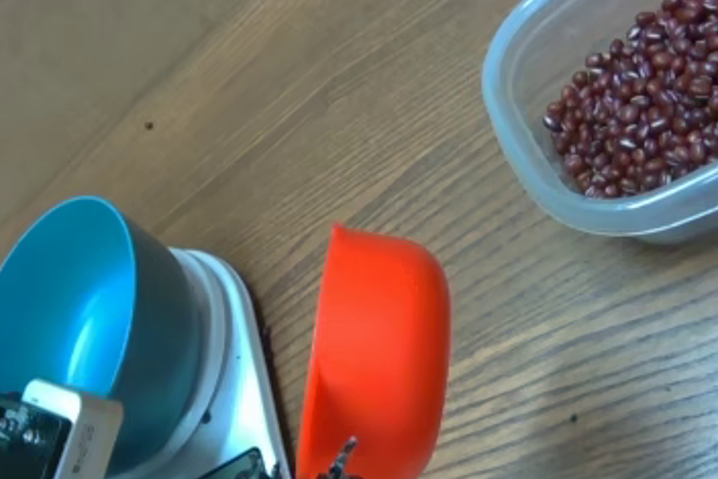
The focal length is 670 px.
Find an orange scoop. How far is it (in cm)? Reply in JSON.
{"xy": [380, 353], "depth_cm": 12.6}
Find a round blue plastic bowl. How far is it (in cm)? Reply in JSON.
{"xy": [90, 316], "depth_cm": 43.4}
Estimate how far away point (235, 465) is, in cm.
35.0
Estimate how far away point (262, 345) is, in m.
0.400
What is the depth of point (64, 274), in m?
0.423
